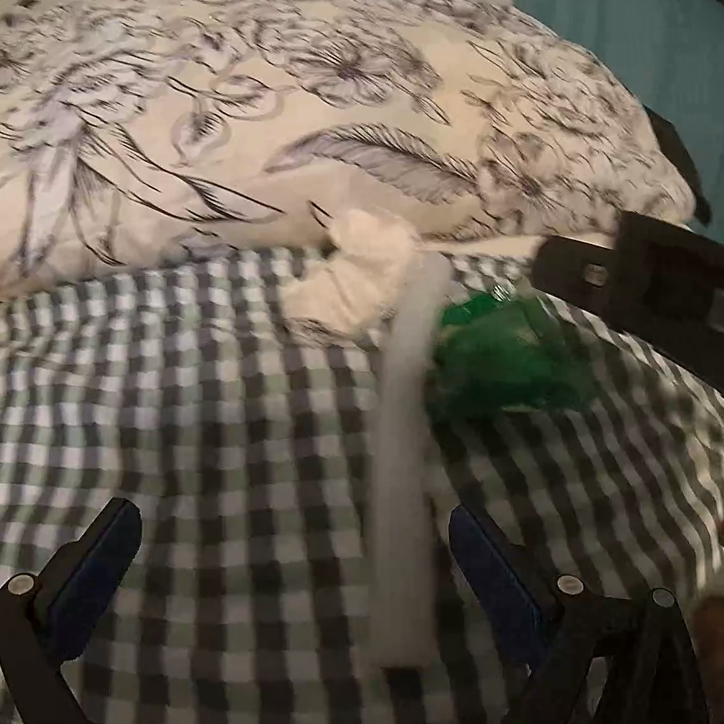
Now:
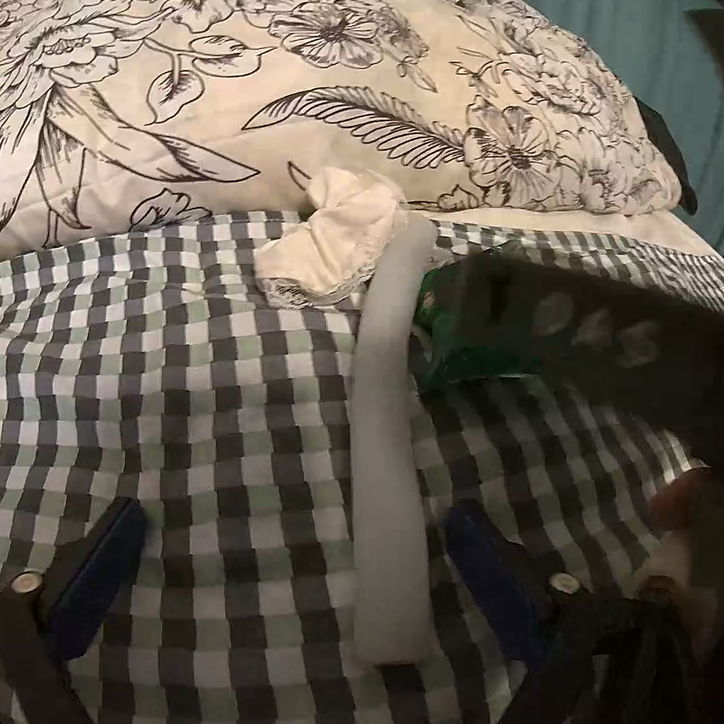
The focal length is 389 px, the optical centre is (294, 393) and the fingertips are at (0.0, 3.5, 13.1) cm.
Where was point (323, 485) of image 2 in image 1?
[341, 509]
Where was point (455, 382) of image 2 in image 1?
[465, 416]
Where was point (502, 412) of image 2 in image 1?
[506, 442]
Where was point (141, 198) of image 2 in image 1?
[172, 236]
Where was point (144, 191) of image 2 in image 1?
[175, 230]
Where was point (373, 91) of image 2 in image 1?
[388, 128]
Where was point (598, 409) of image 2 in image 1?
[600, 437]
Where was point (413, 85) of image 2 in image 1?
[427, 119]
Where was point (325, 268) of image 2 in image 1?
[346, 309]
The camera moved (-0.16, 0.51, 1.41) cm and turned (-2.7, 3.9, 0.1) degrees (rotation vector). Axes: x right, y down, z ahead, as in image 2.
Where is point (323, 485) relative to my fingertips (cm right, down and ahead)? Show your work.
Same point in image 1: (341, 509)
Lens distortion: small
Without the rotation = (341, 509) rotated by (2.7, -3.9, -0.1) degrees = (314, 489)
Disparity in x = 314 − 323 = -9 px, too small to triangulate
Depth by eye ≈ 10.8 cm
Right of the camera = (x − centre x) × depth / focal length = (323 − 294) × 10.8 / 389 = 0.8 cm
Down from the camera = (y − centre y) × depth / focal length = (485 − 393) × 10.8 / 389 = 2.6 cm
From the fingertips = (right, down, depth) − fingertips = (0.8, 2.6, 10.8) − (0.0, 3.5, 13.1) = (0.8, -0.9, -2.3) cm
If I closed now, would that point be between the fingertips? maybe
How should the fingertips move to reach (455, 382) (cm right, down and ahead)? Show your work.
Same point in image 1: (465, 416)
Lens distortion: too large to triangulate
Depth by eye ≈ 12.9 cm
Right of the camera ≈ 5.7 cm
Down from the camera ≈ -0.4 cm
From the fingertips = (right, down, depth) − fingertips = (5.7, -0.4, 12.9) − (0.0, 3.5, 13.1) = (5.7, -3.9, -0.2) cm
If I closed now, would that point be between the fingertips? no
